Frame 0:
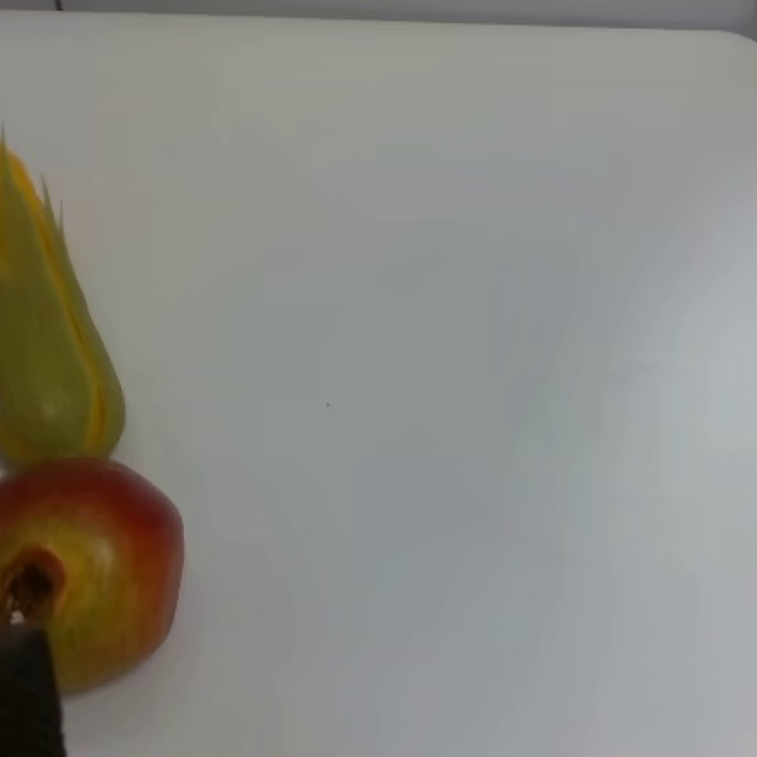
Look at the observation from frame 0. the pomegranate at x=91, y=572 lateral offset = 12.6 centimeters to the left
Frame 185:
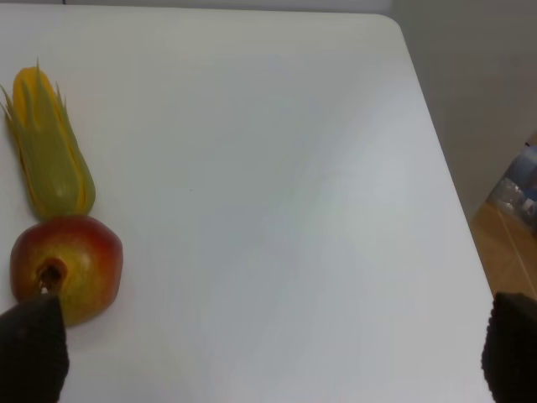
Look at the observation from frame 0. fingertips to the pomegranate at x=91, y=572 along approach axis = 19.5 centimeters
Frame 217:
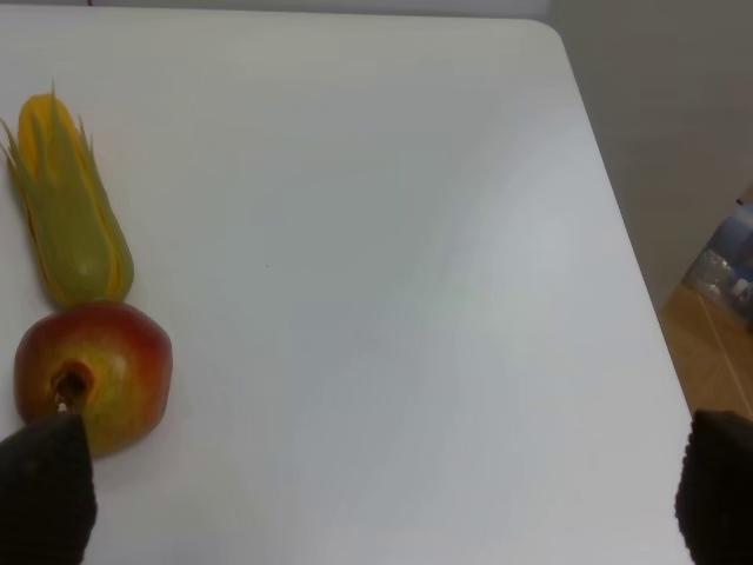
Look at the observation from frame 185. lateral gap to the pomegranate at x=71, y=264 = 13.1 centimeters to the left
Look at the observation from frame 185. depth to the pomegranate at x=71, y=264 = 33.3 centimeters
